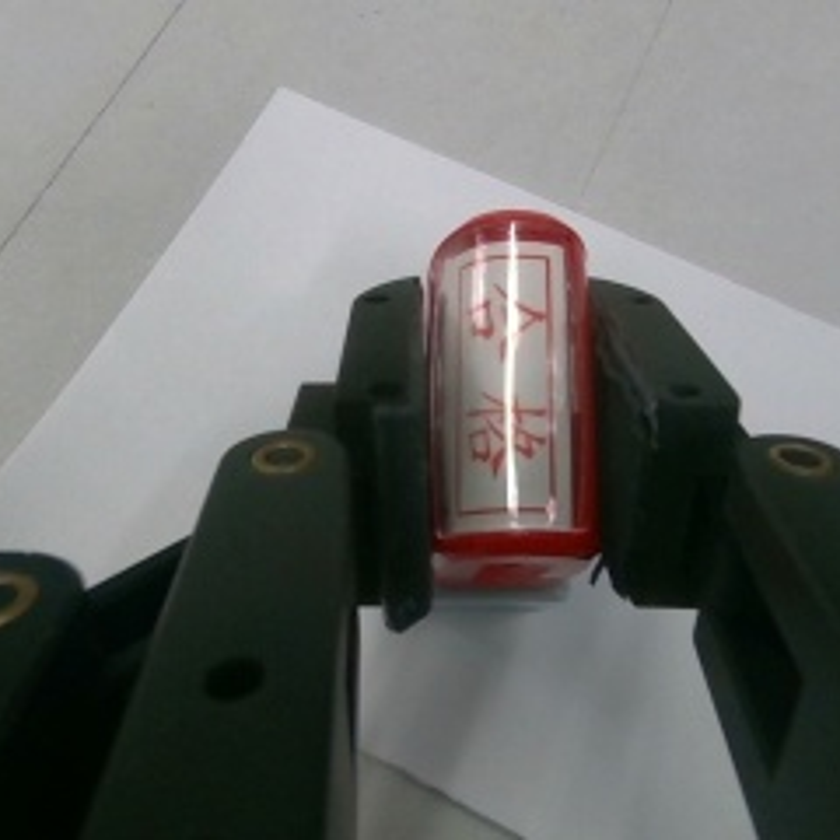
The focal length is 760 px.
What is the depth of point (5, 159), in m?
0.140
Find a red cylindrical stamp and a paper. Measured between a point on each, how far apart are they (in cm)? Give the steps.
Red cylindrical stamp: at (505, 274), depth: about 10.3 cm
Paper: at (537, 708), depth: about 11.6 cm
Offset across the image: about 6.4 cm
Depth offset = 11.6 - 10.3 = 1.3 cm
Distance = sqrt(offset across the image^2 + depth offset^2) = sqrt(6.4^2 + 1.3^2) = 6.5 cm
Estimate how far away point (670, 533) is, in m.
0.087
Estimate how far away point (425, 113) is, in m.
0.149
